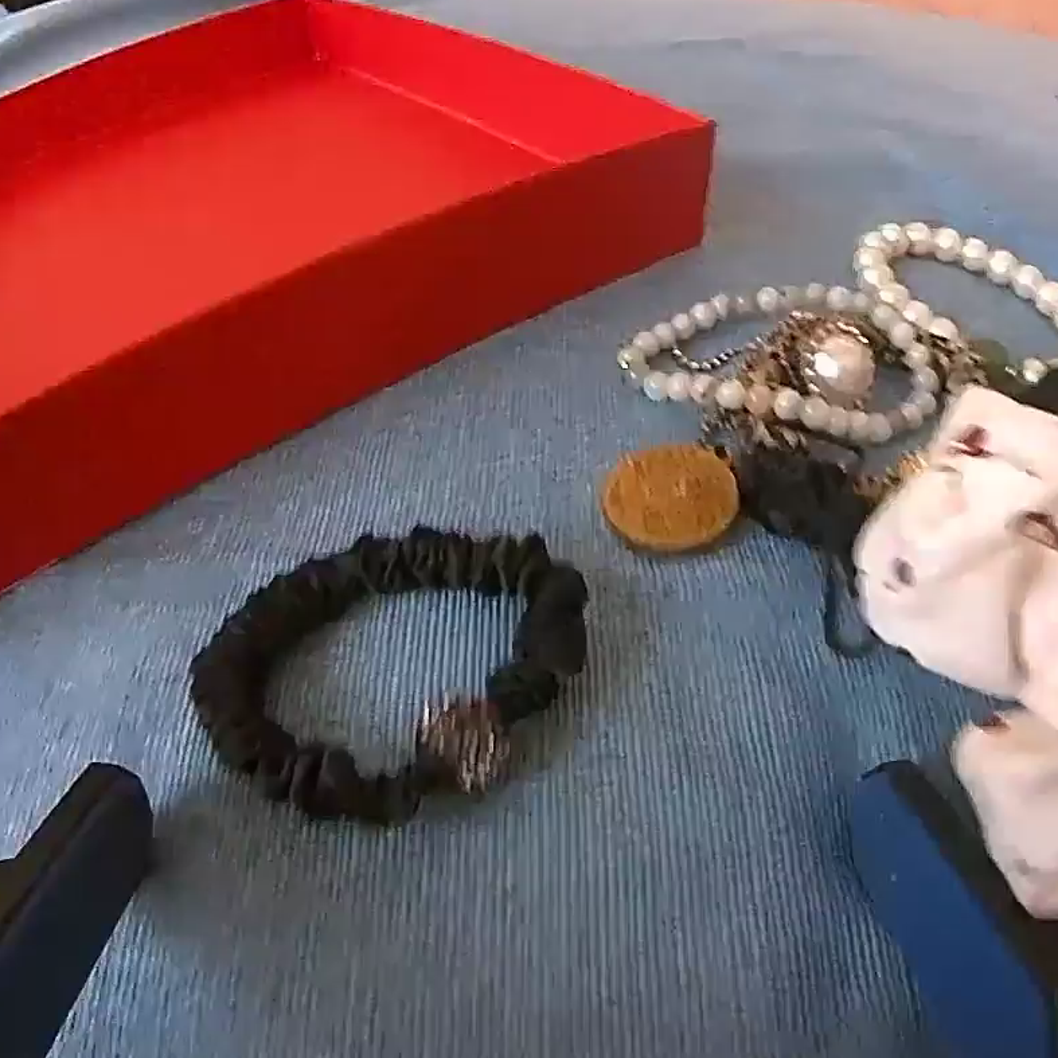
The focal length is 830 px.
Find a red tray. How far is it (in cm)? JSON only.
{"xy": [207, 237], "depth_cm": 21.7}
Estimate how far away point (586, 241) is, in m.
0.18
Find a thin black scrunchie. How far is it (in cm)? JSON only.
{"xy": [460, 752], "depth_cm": 10.8}
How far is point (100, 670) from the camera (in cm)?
12.7
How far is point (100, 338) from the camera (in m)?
0.19
